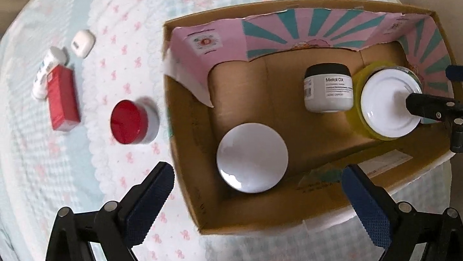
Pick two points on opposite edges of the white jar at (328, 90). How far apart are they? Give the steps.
True span: about 4.9 cm
Edges: (327, 62), (329, 112)
Apparent span = sqrt((329 - 327)^2 + (112 - 62)^2) = 50 px
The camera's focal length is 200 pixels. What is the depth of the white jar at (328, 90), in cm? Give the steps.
Distance = focal length * true span / apparent span = 200 * 4.9 / 50 = 19.6 cm
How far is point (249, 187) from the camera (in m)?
0.181
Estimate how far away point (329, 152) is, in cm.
23.8
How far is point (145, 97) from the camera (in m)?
0.244
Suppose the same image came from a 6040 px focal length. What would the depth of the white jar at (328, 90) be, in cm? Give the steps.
Distance = focal length * true span / apparent span = 6040 * 4.9 / 50 = 591.9 cm
